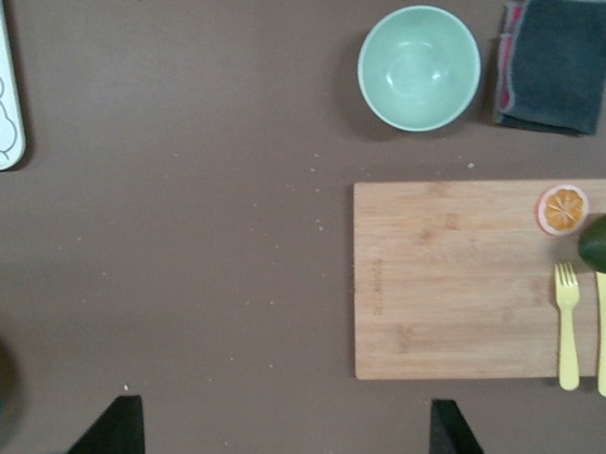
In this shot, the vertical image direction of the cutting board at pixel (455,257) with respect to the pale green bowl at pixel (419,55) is down.
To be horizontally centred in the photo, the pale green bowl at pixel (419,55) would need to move left.
